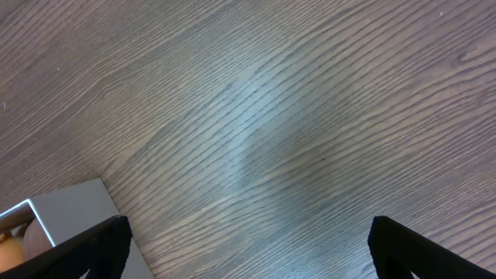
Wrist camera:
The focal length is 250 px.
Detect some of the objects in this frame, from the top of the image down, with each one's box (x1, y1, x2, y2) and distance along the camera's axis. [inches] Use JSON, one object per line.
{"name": "gray box", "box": [0, 178, 154, 279], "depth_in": 10.7}
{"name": "brown round object", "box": [23, 219, 52, 261], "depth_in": 10.6}

